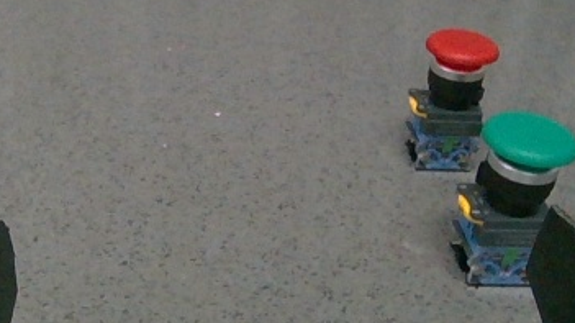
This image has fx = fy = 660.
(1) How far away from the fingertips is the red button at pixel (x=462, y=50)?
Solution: 28.0 centimetres
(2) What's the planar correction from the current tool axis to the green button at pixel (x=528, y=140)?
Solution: right by 12.7 centimetres, down by 8.4 centimetres
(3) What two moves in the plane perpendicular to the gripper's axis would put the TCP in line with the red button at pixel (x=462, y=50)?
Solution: right by 12.8 centimetres, down by 8.3 centimetres
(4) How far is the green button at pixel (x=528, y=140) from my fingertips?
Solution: 21.3 centimetres
